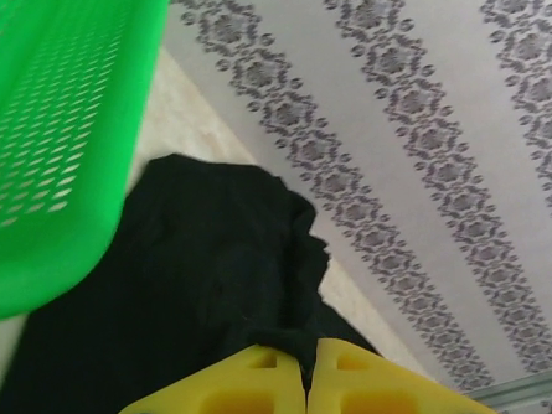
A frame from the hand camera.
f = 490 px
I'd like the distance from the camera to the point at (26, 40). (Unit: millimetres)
335 millimeters
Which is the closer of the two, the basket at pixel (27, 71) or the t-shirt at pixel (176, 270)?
the basket
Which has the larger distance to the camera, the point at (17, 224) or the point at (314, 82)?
the point at (314, 82)
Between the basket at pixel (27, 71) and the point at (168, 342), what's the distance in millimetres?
198 millimeters
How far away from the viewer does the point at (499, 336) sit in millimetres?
853 millimeters
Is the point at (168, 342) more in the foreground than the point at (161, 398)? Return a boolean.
false
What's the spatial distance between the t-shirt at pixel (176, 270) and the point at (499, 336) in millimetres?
694 millimeters
